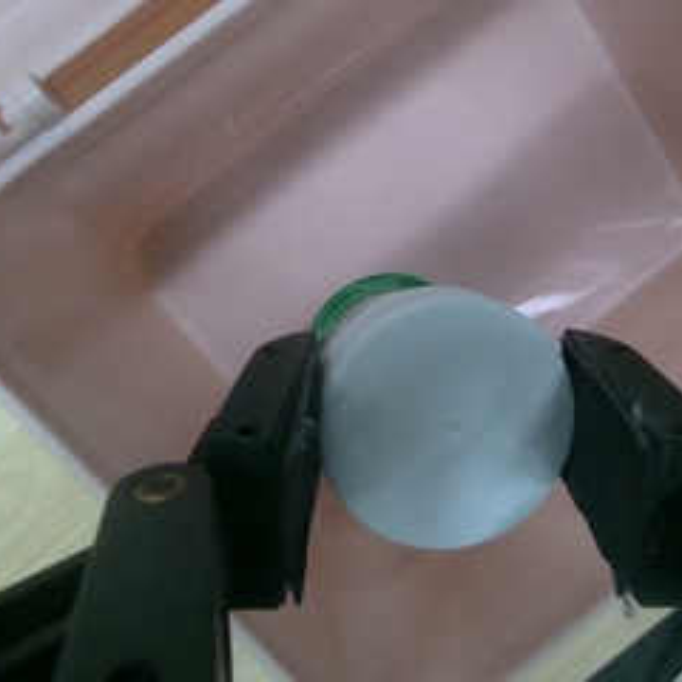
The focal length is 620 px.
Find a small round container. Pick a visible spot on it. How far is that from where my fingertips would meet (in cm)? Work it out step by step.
Where the fingertips would meet: pixel (433, 382), depth: about 11.4 cm
Small round container: pixel (444, 376), depth: about 9.4 cm
Forward = object depth - fingertip depth = 9.4 - 11.4 = -2.0 cm
Right of the fingertips: about 0.0 cm
Down from the fingertips: about -0.2 cm
Straight-line distance = sqrt(forward^2 + right^2 + down^2) = sqrt((-2.0)^2 + 0.0^2 + (-0.2)^2) = 2.0 cm
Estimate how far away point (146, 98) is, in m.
0.119
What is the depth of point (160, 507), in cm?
6.6
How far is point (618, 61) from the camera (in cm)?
24.6
